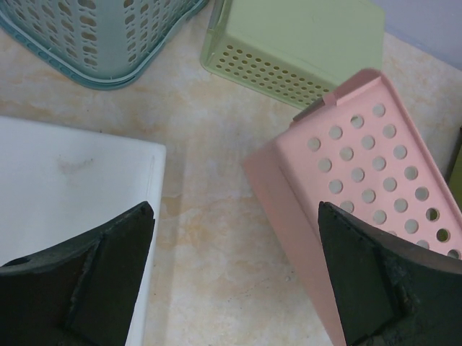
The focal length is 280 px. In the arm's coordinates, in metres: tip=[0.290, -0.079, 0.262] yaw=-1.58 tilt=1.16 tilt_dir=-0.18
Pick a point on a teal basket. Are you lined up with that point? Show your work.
Teal basket: pixel (102, 42)
Spot straight below the gripper: (170, 231)
Gap right in the picture ~ -0.100 m
Gap up in the picture ~ 0.198 m
Picture right, in the arm's axes = (cos(yaw), sin(yaw)) = (cos(-1.58), sin(-1.58)) = (-0.009, -1.000)
Picture up, in the arm's axes = (-sin(yaw), cos(yaw)) = (1.000, -0.009)
Move = gap right * picture right + gap up * picture up = -0.100 * (-0.009, -1.000) + 0.198 * (1.000, -0.009) = (0.199, 0.098) m
Goal = tip + move = (0.290, -0.079) + (0.199, 0.098) = (0.489, 0.019) m
Length of the move = sqrt(0.199**2 + 0.098**2) = 0.222 m
Lined up (within 0.02 m)? 0.222 >= 0.02, so no
